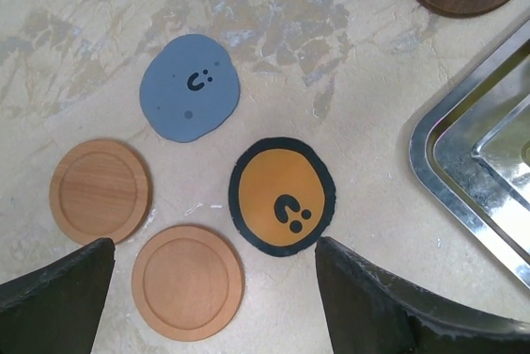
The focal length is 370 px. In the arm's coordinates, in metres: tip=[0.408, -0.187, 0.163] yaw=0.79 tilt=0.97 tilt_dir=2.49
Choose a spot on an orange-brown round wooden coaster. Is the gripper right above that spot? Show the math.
Orange-brown round wooden coaster: at (188, 278)
Going straight down, the gripper lands at: (256, 238)
Gap right in the picture ≈ -0.054 m
Gap up in the picture ≈ -0.031 m
Picture right, in the arm's axes = (cos(yaw), sin(yaw)) = (cos(0.79), sin(0.79)) = (0.704, 0.710)
Picture up, in the arm's axes = (-sin(yaw), cos(yaw)) = (-0.710, 0.704)
Move = gap right × picture right + gap up × picture up = -0.054 × (0.704, 0.710) + (-0.031) × (-0.710, 0.704) = (-0.016, -0.060) m
New position = tip + move = (0.408, -0.187) + (-0.016, -0.060) = (0.392, -0.247) m
Length of the move = √((-0.016)² + (-0.060)²) = 0.062 m
Lined up (within 0.02 m)? 0.062 ≥ 0.02, so no
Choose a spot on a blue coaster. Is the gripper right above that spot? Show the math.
Blue coaster: at (190, 83)
Going straight down, the gripper lands at: (256, 238)
Gap right in the picture ≈ -0.052 m
Gap up in the picture ≈ 0.126 m
Picture right, in the arm's axes = (cos(yaw), sin(yaw)) = (cos(0.79), sin(0.79)) = (0.704, 0.710)
Picture up, in the arm's axes = (-sin(yaw), cos(yaw)) = (-0.710, 0.704)
Move = gap right × picture right + gap up × picture up = -0.052 × (0.704, 0.710) + 0.126 × (-0.710, 0.704) = (-0.126, 0.052) m
New position = tip + move = (0.408, -0.187) + (-0.126, 0.052) = (0.282, -0.135) m
Length of the move = √((-0.126)² + 0.052²) = 0.136 m
Lined up (within 0.02 m)? 0.136 ≥ 0.02, so no
